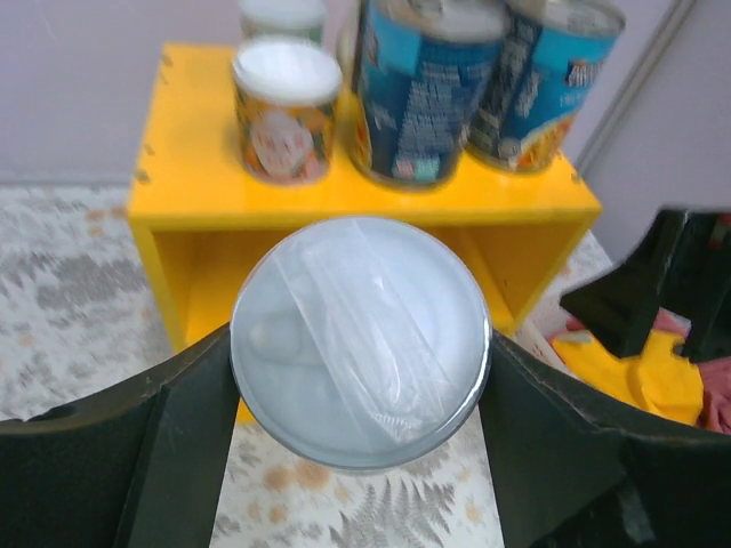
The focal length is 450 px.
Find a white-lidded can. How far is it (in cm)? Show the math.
Pixel: (292, 17)
Edge pixels: (240, 21), (323, 21)
Size in the image = 323 - 240 = 83 px
Real size: about 6.3 cm
Depth = focal length * real size / size in the image = 450 * 6.3 / 83 = 34.2 cm
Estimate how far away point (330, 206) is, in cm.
30.5
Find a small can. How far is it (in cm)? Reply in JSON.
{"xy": [430, 50], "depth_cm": 24.8}
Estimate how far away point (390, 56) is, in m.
0.258
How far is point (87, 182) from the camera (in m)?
0.778
